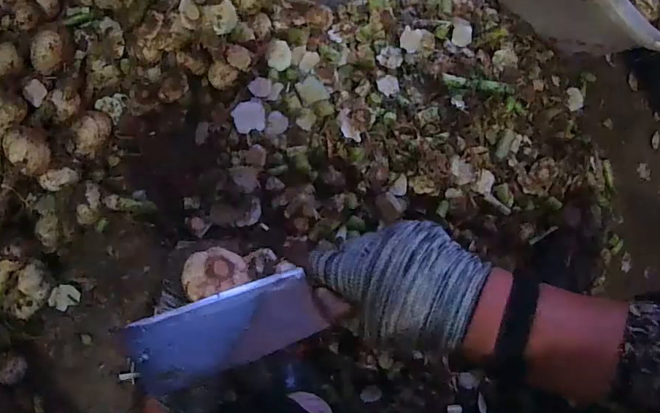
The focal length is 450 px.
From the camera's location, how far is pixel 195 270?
0.295 meters

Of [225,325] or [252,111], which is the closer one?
[225,325]

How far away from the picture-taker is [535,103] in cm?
60.7

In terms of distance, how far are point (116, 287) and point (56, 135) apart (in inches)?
8.52

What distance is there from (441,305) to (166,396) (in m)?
0.196

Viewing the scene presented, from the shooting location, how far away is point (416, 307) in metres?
0.290

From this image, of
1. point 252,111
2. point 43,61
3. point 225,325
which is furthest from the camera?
point 252,111

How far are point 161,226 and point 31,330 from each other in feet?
0.843

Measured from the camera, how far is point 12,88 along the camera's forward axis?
0.397 meters

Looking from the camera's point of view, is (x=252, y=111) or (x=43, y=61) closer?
(x=43, y=61)

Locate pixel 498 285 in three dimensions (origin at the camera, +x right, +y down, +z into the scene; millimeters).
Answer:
(118, 55, 295)

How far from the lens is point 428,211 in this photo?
56.0 centimetres

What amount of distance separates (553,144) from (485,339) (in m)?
0.430

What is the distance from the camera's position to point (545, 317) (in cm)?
27.2

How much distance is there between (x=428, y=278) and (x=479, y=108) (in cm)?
35.6

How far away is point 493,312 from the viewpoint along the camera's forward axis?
0.287 meters

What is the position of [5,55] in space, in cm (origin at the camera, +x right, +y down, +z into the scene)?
(-36.0, -16.8, 38.3)

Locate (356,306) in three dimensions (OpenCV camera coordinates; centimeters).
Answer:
(1.8, 6.9, 30.5)

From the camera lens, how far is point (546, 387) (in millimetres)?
270

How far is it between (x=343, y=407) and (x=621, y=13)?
25.20 inches

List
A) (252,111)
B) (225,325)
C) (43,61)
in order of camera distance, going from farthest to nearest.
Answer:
(252,111) > (43,61) > (225,325)

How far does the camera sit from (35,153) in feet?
1.314
